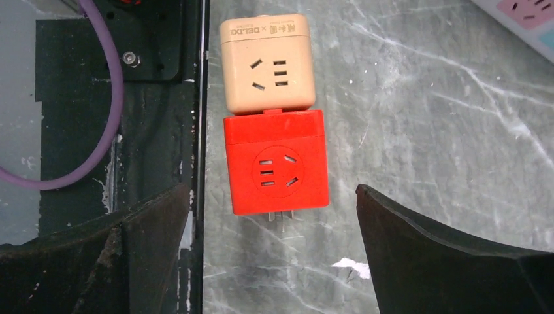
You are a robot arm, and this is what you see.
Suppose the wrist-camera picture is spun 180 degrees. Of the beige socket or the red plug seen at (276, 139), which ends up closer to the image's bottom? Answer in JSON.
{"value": "the beige socket"}

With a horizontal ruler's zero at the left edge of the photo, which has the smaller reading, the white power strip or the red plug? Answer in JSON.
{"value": "the red plug"}

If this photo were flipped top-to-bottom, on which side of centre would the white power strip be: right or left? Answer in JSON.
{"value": "right"}

